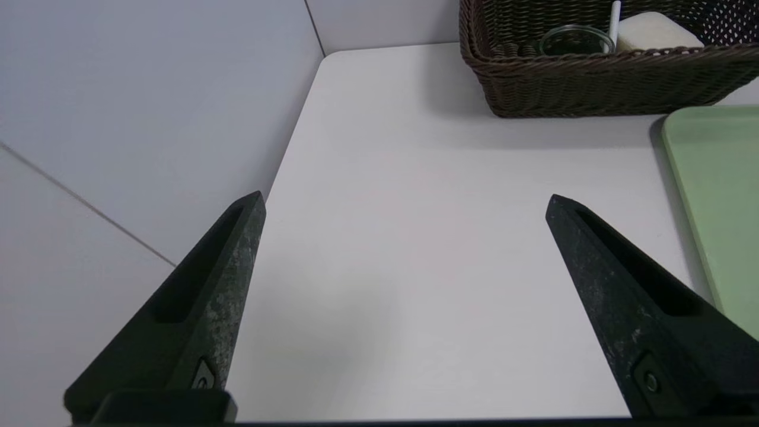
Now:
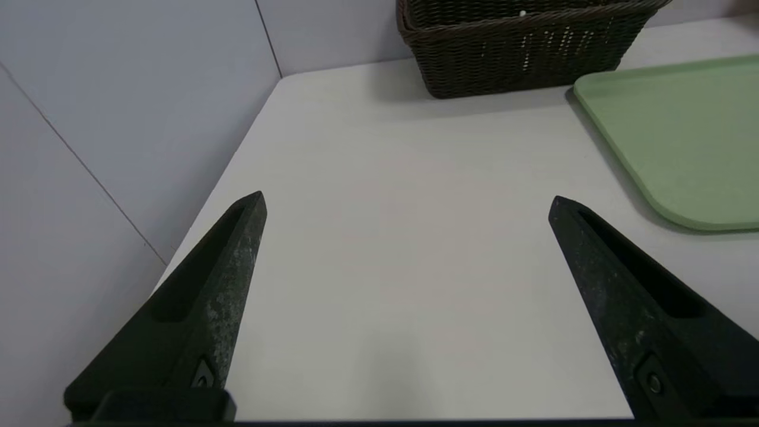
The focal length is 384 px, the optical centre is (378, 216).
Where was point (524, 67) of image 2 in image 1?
[605, 98]
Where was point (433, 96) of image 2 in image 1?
[495, 115]
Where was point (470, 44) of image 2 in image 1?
[546, 77]
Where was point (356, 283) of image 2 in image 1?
[402, 372]
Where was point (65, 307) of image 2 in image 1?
hidden
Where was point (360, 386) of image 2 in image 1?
out of view
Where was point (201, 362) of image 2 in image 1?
on the gripper
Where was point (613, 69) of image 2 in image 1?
[716, 104]
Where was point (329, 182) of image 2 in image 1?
[378, 230]
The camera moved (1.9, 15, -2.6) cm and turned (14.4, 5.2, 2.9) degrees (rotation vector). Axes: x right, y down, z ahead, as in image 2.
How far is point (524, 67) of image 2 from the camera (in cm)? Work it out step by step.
Same point in image 1: (605, 98)
Lens distortion: small
With the camera's turn undone = (605, 98) rotated by (-14.4, -5.2, -2.9) degrees = (548, 192)
Parallax in y = 192 - 67 = 125 px
Pixels from centre = 192 - 216 = -24 px
Depth = (focal length · move down - pixels from centre · move ahead) / parallax = (384 · 15 - (-24) · (-2.6)) / 125 = (5760 - 62.4) / 125 = 5697.6 / 125 = 45.6 cm
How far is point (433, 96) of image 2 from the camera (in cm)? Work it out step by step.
Same point in image 1: (495, 115)
Lens distortion: small
With the camera's turn undone = (495, 115) rotated by (-14.4, -5.2, -2.9) degrees = (452, 210)
Parallax in y = 210 - 96 = 114 px
Pixels from centre = 210 - 216 = -6 px
Depth = (focal length · move down - pixels from centre · move ahead) / parallax = (384 · 15 - (-6) · (-2.6)) / 114 = (5760 - 15.6) / 114 = 5744.4 / 114 = 50.4 cm
